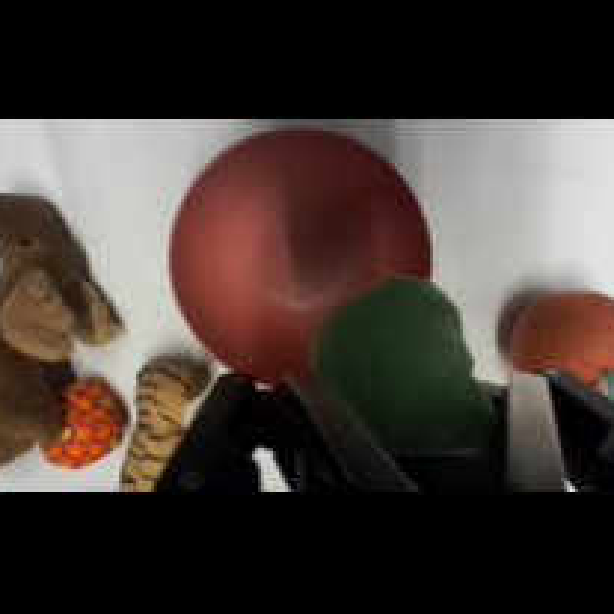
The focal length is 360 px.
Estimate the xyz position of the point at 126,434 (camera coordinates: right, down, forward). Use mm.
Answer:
(-172, 122, 337)

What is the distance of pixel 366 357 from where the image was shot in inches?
4.69

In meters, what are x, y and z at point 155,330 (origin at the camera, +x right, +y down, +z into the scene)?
(-0.133, 0.021, 0.312)

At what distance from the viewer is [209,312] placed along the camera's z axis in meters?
0.26

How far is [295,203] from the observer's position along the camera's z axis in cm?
28.2

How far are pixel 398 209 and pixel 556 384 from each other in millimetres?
165

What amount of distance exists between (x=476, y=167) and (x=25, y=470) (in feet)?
1.62

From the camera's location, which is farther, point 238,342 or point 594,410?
point 238,342

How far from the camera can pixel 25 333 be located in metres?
0.24

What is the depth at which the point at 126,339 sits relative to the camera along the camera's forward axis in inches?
12.34

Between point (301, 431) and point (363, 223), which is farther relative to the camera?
point (363, 223)

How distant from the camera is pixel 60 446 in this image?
27.8 cm

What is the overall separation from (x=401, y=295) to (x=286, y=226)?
0.18 m

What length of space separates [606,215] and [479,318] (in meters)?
0.13

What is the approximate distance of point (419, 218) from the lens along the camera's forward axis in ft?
0.78

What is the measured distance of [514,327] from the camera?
290 millimetres

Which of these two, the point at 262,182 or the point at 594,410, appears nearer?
the point at 594,410

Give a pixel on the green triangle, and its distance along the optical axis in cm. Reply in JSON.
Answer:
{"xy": [401, 372], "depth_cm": 11.3}
